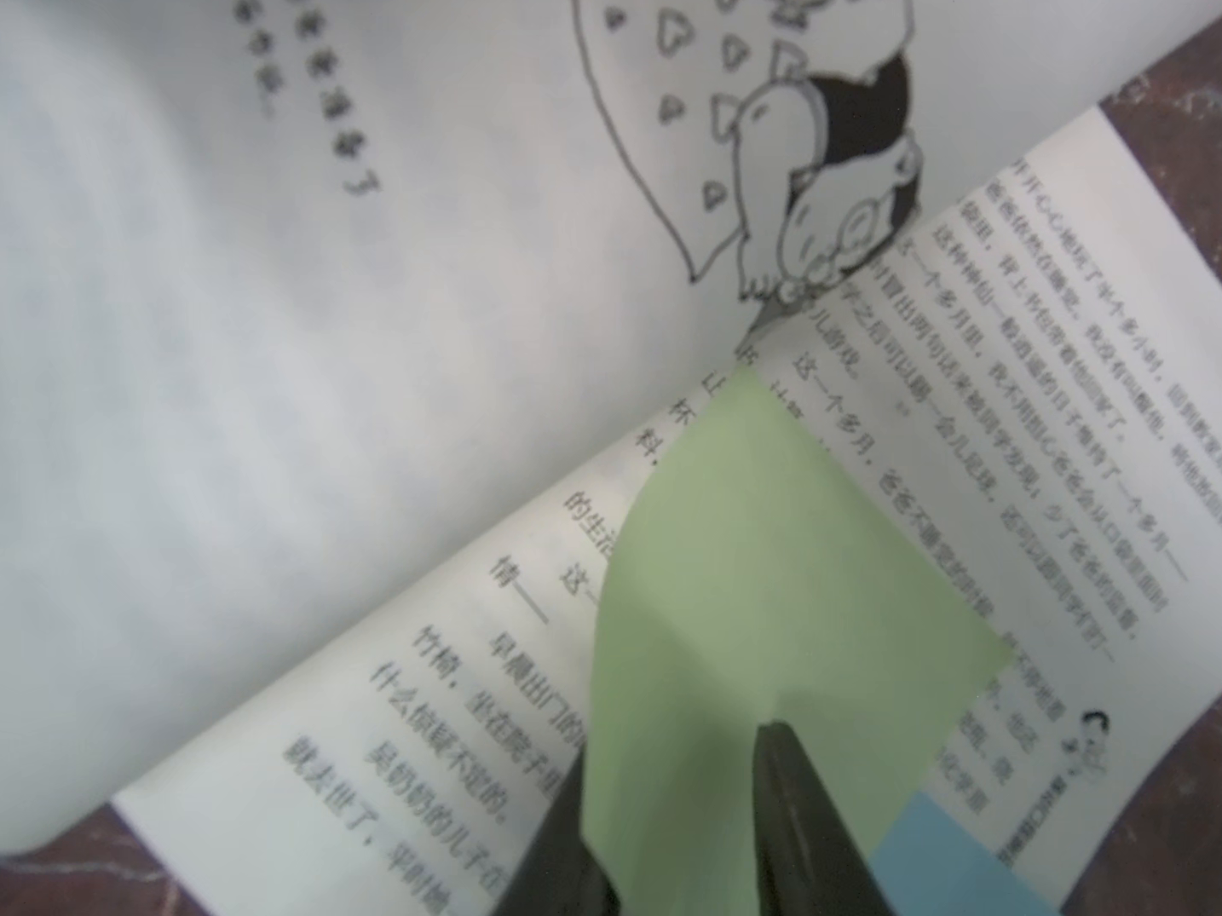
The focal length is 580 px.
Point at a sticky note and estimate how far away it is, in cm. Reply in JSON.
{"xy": [780, 607], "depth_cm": 9.7}
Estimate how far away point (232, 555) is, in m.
0.064
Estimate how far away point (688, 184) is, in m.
0.067
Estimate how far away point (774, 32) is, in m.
0.065
